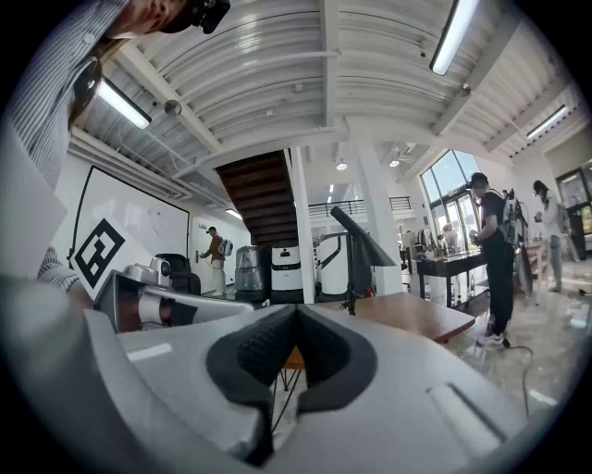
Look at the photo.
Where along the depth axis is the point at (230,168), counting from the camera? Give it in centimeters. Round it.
around 222 centimeters
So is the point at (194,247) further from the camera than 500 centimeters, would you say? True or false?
false
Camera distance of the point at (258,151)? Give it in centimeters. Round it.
around 185 centimeters
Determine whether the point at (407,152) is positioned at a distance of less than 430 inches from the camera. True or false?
true
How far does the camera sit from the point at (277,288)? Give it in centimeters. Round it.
around 229 centimeters
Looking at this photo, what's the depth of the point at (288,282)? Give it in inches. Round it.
around 89 inches
